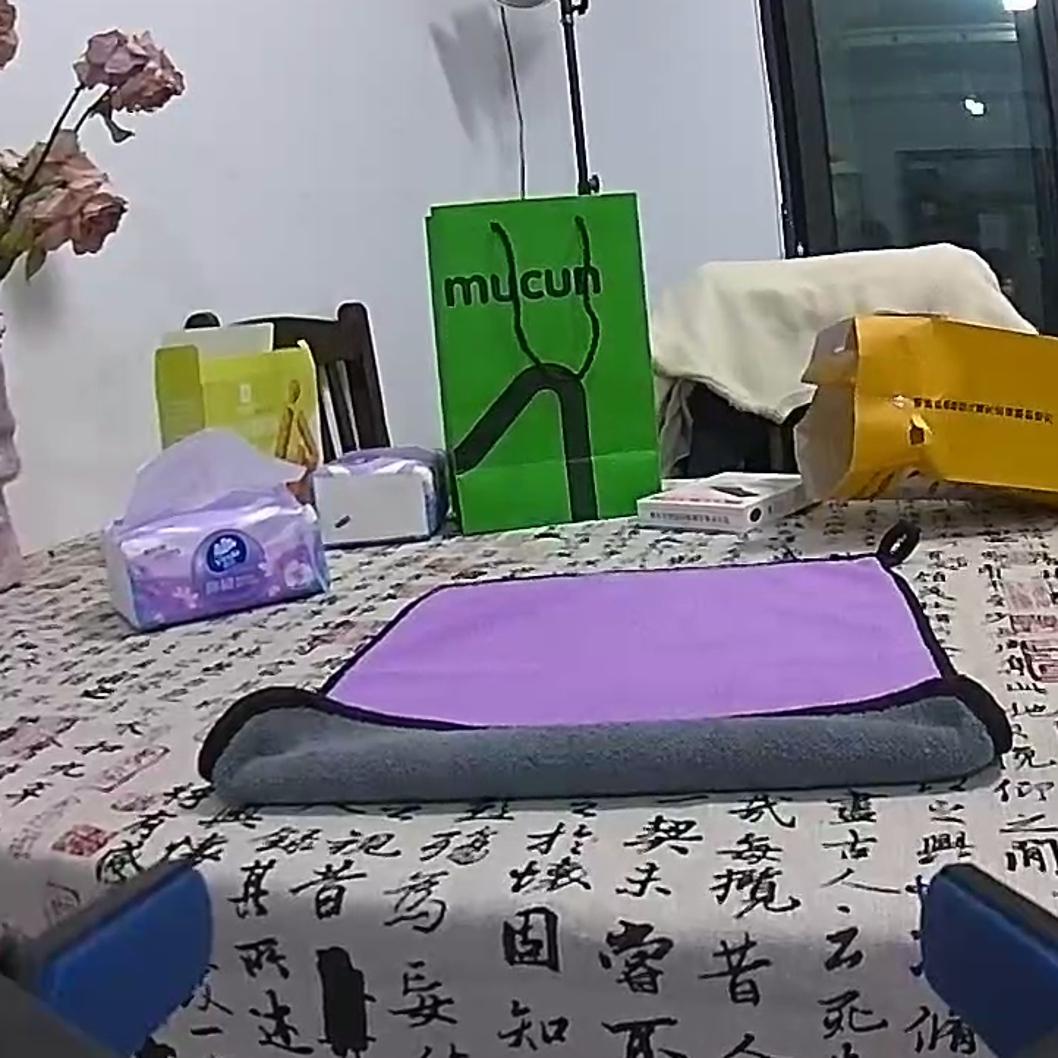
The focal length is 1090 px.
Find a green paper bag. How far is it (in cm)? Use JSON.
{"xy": [538, 295], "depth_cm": 85.1}
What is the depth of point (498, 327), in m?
0.85
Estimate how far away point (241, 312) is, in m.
1.40
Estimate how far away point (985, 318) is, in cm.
156.7
